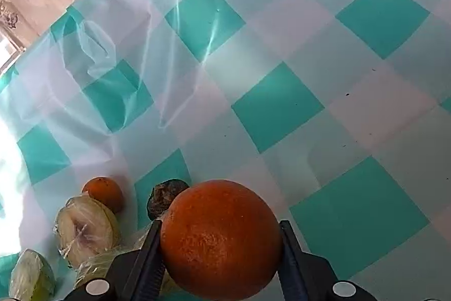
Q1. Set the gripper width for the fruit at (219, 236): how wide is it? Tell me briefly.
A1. Width-wise, the fruit at (219, 236) comes in at 1.6 inches.

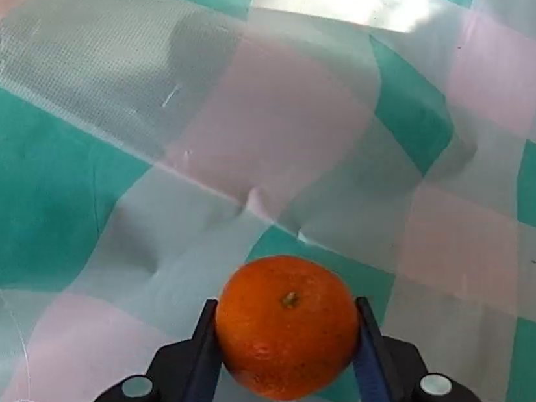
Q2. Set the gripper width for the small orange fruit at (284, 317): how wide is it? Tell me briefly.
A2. Width-wise, the small orange fruit at (284, 317) comes in at 1.5 inches.

